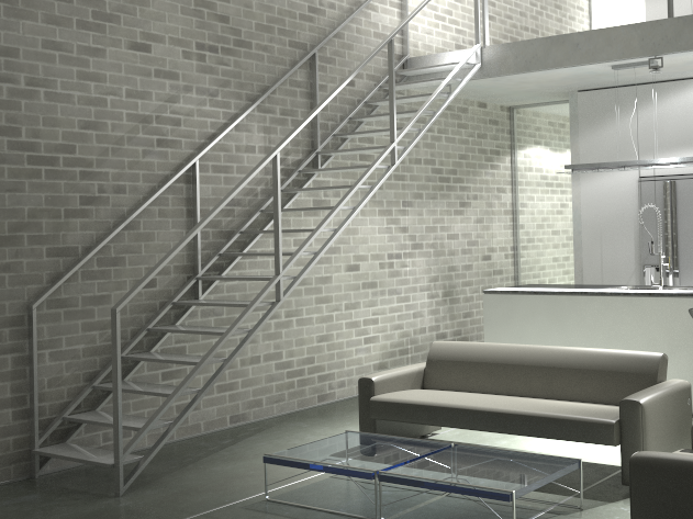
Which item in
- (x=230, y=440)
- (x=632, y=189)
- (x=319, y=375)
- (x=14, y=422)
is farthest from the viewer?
(x=632, y=189)

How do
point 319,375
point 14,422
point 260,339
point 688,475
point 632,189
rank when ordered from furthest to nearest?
point 632,189
point 319,375
point 260,339
point 14,422
point 688,475

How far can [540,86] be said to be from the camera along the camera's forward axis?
9.88m

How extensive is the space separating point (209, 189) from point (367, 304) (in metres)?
2.25

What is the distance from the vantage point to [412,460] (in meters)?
5.54

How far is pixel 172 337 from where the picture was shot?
7.51m

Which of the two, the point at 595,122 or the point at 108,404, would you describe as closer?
the point at 108,404

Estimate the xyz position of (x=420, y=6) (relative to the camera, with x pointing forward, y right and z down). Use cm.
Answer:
(848, 65, -224)

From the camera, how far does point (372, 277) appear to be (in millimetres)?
9417

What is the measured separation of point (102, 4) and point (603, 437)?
4.52 metres

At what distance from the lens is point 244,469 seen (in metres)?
6.57

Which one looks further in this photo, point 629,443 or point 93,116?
point 93,116

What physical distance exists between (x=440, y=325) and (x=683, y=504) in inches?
247

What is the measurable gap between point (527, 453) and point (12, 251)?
11.5 ft

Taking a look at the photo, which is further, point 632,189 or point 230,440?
point 632,189

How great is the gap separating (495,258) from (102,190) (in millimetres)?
5468

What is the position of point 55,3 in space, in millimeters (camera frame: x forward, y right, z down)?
(6695, -1977, -1744)

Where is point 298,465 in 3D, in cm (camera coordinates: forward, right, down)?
(558, -27, 116)

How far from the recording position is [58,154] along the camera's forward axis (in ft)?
22.1

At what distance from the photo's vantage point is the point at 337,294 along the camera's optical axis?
9010 millimetres

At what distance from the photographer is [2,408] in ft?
21.1

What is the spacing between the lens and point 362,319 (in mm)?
9293

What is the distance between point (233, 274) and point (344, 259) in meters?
1.42
